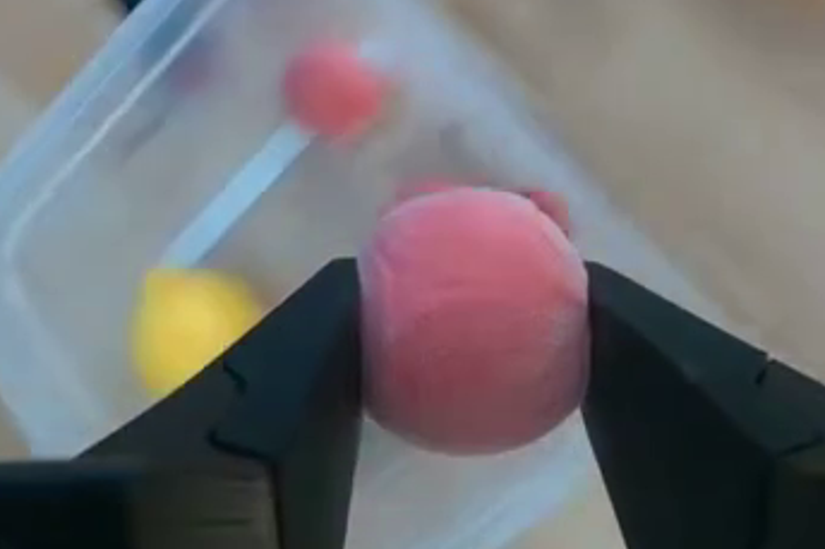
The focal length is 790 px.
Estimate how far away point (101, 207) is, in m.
0.30
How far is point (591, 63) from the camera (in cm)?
24.7
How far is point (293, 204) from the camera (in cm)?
27.6
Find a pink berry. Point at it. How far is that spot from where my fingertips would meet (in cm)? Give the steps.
Where the fingertips would meet: pixel (486, 295), depth ≈ 10.9 cm
Pink berry: pixel (476, 320), depth ≈ 9.2 cm
Ahead = object depth − fingertip depth = 9.2 − 10.9 = -1.7 cm
Right of the fingertips ≈ -0.3 cm
Down from the fingertips ≈ 0.0 cm
Total distance = √(ahead² + right² + down²) = √((-1.7)² + (-0.3)² + 0.0²) = 1.7 cm
